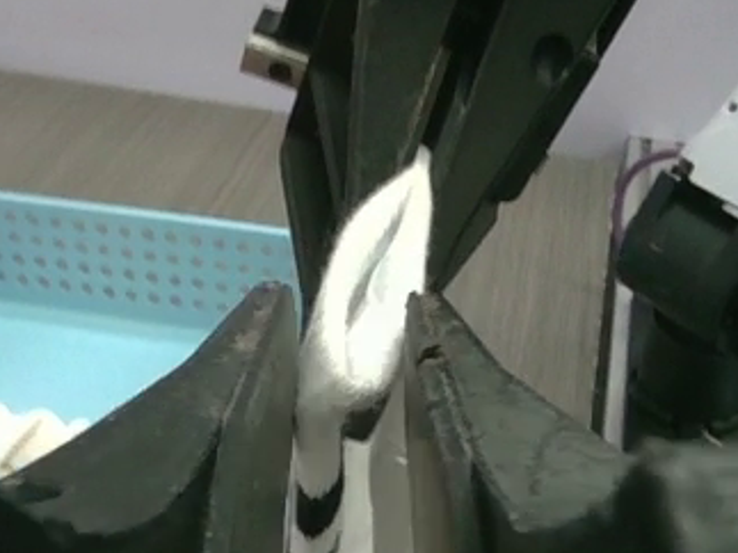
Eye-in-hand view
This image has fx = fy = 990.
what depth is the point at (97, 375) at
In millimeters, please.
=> 594 mm
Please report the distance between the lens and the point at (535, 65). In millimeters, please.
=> 186 mm
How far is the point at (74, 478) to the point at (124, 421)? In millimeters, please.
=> 16 mm
